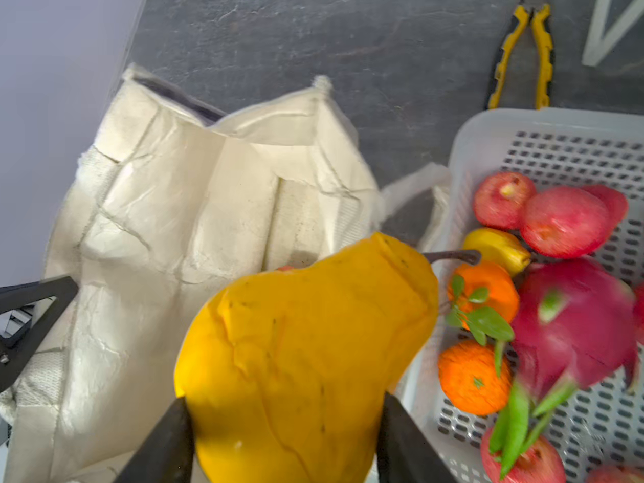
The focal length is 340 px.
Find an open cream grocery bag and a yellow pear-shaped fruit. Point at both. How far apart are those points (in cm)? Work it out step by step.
Open cream grocery bag: pixel (190, 222), depth ~ 38.2 cm
Yellow pear-shaped fruit: pixel (308, 365), depth ~ 8.1 cm
Gap across the image ~ 11.2 cm
Depth gap = 38.2 - 8.1 = 30.1 cm
Total distance = sqrt(gap across the image**2 + depth gap**2) = sqrt(11.2**2 + 30.1**2) = 32.1 cm
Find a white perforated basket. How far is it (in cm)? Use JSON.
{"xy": [584, 129], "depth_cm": 29.1}
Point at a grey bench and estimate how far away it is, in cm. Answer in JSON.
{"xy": [317, 4], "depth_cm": 52.9}
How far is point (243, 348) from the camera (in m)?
0.082
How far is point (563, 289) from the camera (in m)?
0.284
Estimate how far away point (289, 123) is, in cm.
23.8
